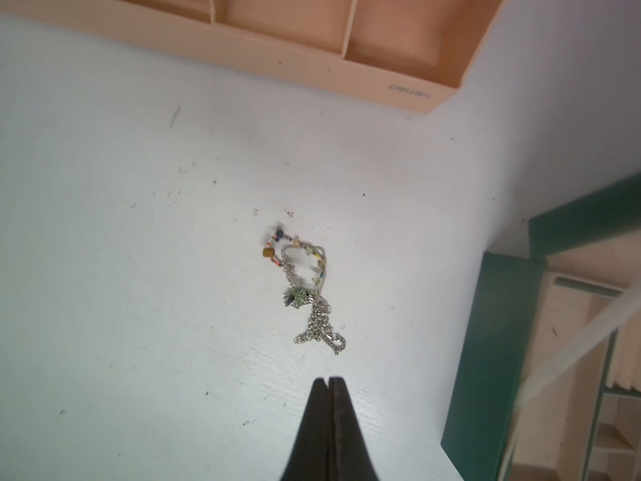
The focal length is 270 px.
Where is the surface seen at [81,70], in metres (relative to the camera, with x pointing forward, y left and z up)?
(0.196, 0.169, 0.113)

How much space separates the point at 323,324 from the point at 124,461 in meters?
0.18

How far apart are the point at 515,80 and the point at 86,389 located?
1.388 ft

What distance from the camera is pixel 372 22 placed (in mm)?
206

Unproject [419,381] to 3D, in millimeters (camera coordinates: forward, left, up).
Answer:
(240, -89, -118)

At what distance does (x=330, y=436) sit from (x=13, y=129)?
10.90 inches

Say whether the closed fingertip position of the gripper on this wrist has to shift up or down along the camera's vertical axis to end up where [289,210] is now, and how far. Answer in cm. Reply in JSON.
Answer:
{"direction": "up", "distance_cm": 7.2}

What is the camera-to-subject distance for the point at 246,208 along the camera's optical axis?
215 millimetres

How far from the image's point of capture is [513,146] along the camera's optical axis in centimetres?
23.4

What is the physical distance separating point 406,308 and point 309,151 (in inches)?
5.89

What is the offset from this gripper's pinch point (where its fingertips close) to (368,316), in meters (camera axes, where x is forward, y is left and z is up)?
(0.135, -0.038, -0.012)

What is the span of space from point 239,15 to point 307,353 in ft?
0.78

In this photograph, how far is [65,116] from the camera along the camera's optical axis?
198 millimetres

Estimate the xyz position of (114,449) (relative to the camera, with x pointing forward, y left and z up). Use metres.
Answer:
(0.217, 0.159, -0.152)

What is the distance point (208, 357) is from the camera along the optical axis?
220 mm

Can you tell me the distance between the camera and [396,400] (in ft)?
0.78

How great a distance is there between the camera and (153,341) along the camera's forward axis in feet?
0.70

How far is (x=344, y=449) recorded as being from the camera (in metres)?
0.06

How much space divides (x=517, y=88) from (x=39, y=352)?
0.43m

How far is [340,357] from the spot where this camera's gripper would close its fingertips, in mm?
143

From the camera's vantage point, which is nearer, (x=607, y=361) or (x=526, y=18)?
(x=607, y=361)

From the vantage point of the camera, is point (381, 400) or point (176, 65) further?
point (381, 400)

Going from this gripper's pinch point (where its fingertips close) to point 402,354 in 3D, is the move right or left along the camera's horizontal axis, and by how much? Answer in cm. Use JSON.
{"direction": "right", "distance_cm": 6.9}

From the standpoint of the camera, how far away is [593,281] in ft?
0.60
